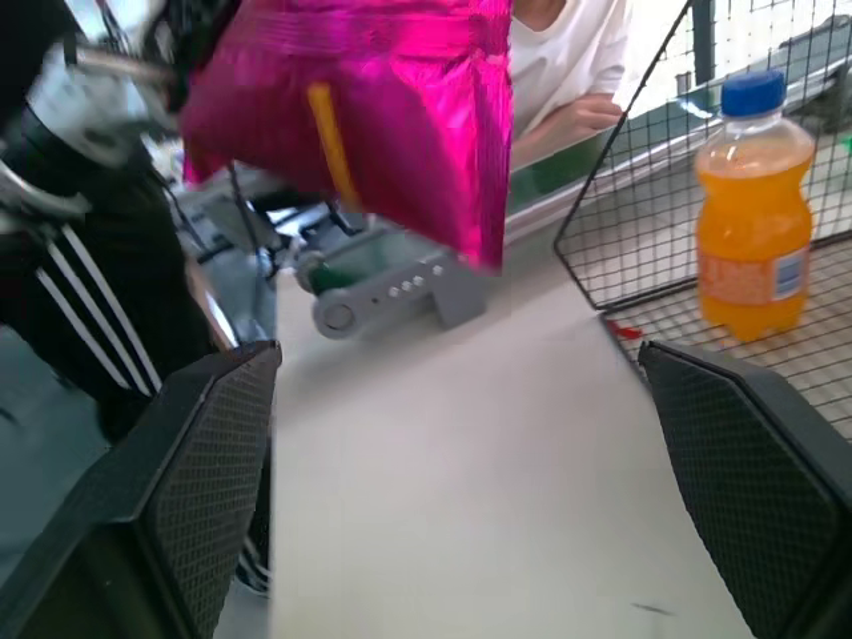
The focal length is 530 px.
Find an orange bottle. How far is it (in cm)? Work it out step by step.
Location: (755, 225)
Edge pixels: (755, 73), (755, 338)
Apparent size = 338 − 73 = 265 px
Actual size ≈ 15.3 cm
Depth = focal length × actual size ÷ apparent size = 530 × 15.3 ÷ 265 = 30.6 cm
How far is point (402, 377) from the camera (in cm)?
42.1
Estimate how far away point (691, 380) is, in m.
0.084
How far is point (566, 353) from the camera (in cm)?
37.1
